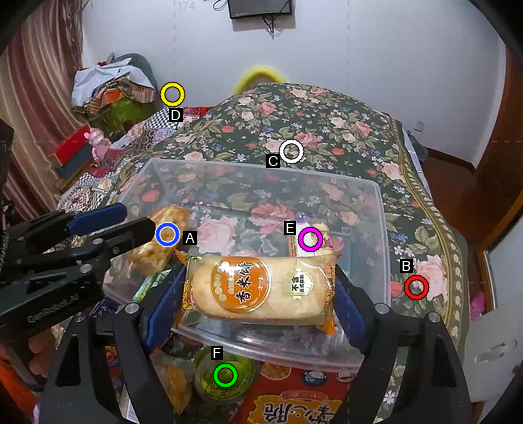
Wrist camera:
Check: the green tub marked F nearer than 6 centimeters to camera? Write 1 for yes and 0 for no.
0

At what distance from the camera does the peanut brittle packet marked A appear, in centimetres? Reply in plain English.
Estimated at 19.4 centimeters.

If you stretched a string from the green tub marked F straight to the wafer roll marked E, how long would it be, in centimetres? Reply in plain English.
Around 14.5 centimeters, point to point.

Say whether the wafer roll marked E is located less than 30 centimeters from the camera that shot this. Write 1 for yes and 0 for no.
1

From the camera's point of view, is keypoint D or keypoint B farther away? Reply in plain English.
Keypoint D is the more distant one.

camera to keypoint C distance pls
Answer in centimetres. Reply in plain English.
I'd estimate 40.9 centimeters.

